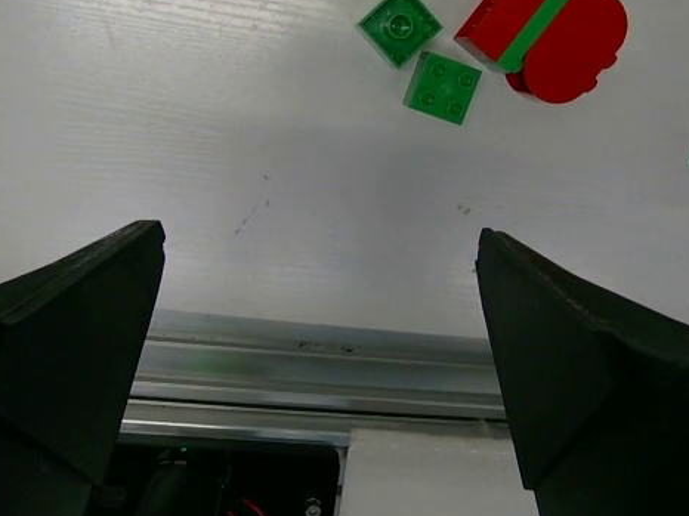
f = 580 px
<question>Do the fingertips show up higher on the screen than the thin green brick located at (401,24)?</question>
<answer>No.</answer>
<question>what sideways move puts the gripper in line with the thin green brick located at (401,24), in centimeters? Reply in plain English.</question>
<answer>Probably 3.7 cm right.</answer>
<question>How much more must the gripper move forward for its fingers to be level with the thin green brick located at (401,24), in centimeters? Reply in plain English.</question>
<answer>Around 17.7 cm forward.</answer>
